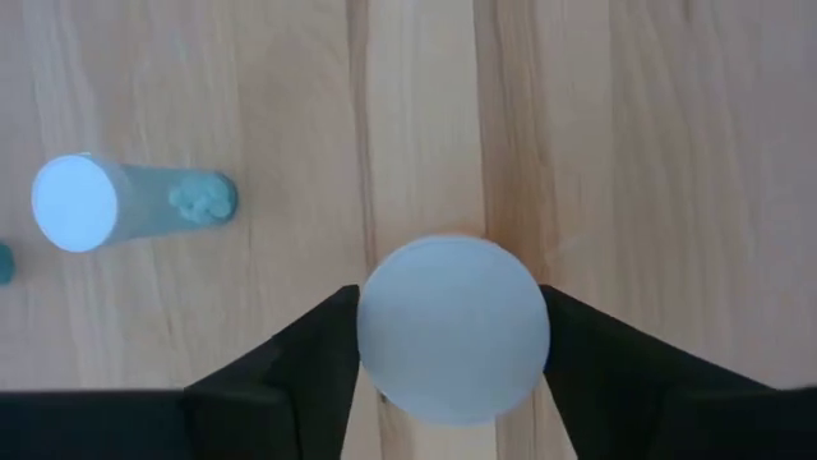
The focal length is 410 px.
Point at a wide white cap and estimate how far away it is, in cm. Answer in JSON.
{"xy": [453, 327], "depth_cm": 9.4}
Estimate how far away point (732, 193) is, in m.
0.14
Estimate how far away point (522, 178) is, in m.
0.15
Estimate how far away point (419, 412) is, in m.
0.10
